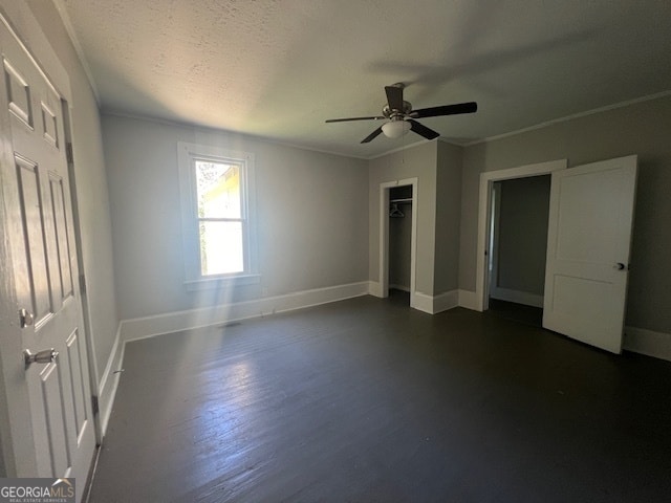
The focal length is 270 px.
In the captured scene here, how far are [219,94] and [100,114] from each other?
140cm

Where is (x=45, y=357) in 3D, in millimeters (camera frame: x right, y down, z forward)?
(-996, 366, 936)

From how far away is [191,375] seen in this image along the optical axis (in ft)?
8.08

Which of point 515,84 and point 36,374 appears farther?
point 515,84

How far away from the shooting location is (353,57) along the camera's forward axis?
2037 millimetres

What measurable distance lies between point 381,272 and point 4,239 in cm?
473

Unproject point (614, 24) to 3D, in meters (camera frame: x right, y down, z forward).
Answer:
(1.76, -1.43, 1.72)

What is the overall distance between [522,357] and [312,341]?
2.21 m

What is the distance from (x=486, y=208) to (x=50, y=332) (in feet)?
15.0

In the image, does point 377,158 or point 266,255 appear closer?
point 266,255

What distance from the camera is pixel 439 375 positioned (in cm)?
246

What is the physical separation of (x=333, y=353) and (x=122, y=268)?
8.48ft

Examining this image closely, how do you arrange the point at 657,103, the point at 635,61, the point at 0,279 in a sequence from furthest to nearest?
the point at 657,103, the point at 635,61, the point at 0,279

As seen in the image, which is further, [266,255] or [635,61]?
[266,255]

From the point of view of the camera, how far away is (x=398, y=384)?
232 centimetres

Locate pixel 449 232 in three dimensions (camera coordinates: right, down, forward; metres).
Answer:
(1.76, -0.30, 4.23)

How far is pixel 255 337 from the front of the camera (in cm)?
330

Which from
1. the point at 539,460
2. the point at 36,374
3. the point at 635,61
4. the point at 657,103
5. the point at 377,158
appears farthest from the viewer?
the point at 377,158

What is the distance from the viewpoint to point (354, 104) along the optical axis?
2.82m

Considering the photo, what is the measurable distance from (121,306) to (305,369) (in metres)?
2.29

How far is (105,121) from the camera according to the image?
9.62 feet

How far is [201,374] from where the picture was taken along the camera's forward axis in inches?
97.7

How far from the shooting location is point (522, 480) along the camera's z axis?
1.44 meters
